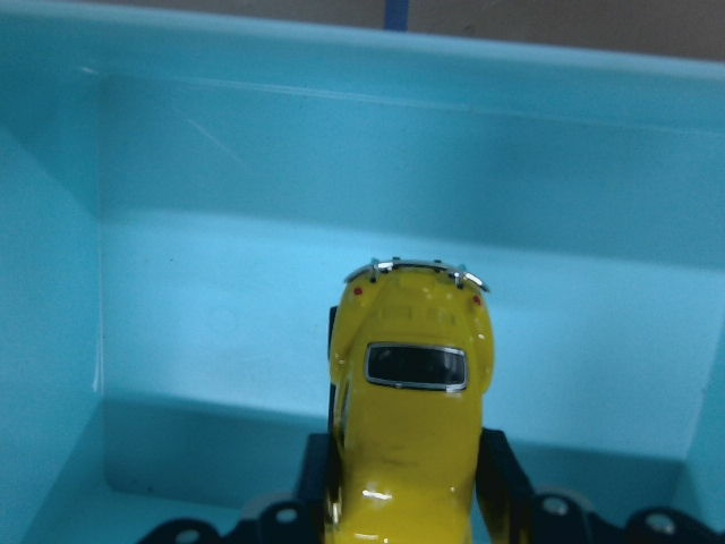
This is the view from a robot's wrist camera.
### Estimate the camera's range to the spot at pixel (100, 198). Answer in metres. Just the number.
0.250

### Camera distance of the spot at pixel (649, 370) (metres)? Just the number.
0.253

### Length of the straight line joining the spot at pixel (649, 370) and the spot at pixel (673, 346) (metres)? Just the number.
0.016

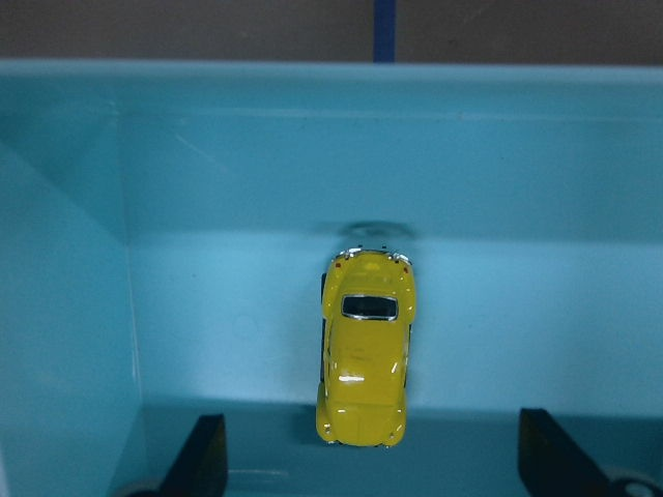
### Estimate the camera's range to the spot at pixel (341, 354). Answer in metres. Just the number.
0.223

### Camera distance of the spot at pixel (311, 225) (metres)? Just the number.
0.239

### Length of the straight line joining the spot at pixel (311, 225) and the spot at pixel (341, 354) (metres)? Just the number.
0.065

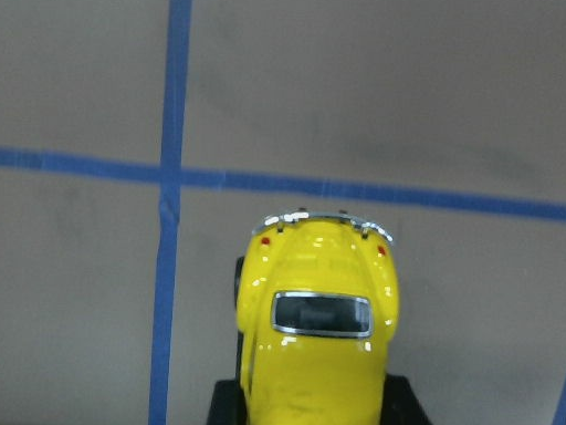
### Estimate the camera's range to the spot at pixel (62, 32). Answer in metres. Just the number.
0.235

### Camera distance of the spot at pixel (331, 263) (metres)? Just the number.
0.144

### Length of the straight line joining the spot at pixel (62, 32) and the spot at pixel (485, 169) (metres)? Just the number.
0.214

